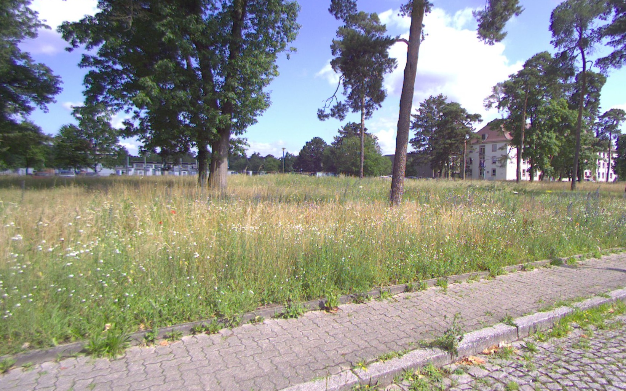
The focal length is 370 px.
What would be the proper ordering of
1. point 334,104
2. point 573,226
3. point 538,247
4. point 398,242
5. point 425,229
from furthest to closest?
point 334,104
point 573,226
point 538,247
point 425,229
point 398,242

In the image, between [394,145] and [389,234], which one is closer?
[389,234]

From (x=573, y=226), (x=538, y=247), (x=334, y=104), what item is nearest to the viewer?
(x=538, y=247)

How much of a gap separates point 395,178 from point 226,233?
1185 centimetres

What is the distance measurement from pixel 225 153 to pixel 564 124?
59653 mm

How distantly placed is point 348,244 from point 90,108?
72.9ft

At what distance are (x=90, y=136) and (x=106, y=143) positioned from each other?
467 cm

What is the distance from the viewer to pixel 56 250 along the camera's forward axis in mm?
4131

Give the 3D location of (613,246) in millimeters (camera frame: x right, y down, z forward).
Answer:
(6105, 999, 7351)

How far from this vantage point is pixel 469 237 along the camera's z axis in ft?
19.6

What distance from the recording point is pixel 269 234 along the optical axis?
16.7 ft

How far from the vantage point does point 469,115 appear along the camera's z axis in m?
60.8

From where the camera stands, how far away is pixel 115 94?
22915 mm

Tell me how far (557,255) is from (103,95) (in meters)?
24.8

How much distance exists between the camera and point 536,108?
2346 inches

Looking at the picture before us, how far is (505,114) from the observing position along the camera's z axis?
61168 millimetres

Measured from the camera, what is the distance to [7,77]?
93.1 ft

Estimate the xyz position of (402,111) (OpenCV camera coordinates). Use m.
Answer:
(3.72, -3.34, 15.32)

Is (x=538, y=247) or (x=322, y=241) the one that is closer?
(x=322, y=241)

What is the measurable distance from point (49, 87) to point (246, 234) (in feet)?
110

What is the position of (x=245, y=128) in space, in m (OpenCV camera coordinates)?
(-5.01, -4.78, 28.07)

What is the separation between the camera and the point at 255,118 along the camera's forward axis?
25.4 m

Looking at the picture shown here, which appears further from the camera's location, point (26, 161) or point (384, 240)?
point (26, 161)
